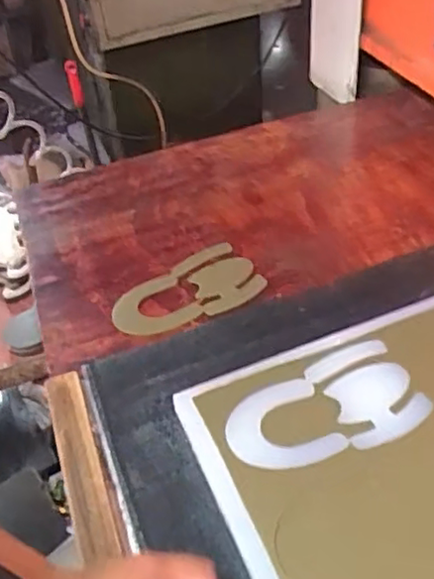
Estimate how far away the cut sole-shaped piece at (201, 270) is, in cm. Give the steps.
Edge pixels: (117, 329), (252, 262)
Real span ≈ 17.2 cm
Apparent span = √((252 − 117)² + (329 − 262)²) = 151 px
Focal length ≈ 670 px
Distance from the camera = focal length × real span ÷ apparent span = 670 × 17.2 ÷ 151 = 76.3 cm
